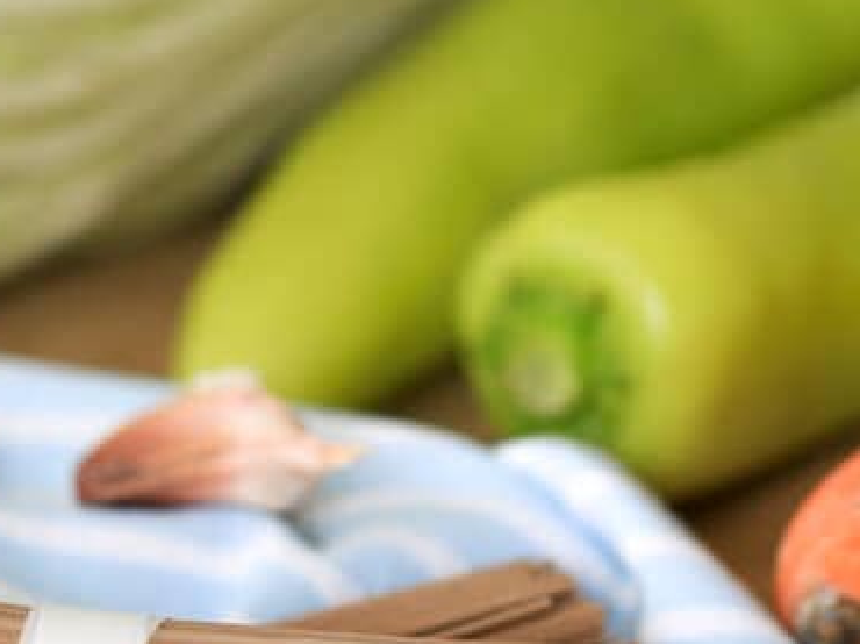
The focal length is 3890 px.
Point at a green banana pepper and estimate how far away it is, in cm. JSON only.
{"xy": [568, 94], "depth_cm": 58.4}
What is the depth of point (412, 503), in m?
0.492
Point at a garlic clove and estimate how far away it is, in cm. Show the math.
Pixel: (212, 454)
Edge pixels: (77, 468), (356, 445)
Size in the image = sqrt((356 - 77)^2 + (468 - 445)^2) = 280 px
Real size ≈ 3.5 cm
Distance = focal length * real size / size in the image = 3890 * 3.5 / 280 = 48.6 cm
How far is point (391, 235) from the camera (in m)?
0.558
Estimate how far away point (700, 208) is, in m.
0.521
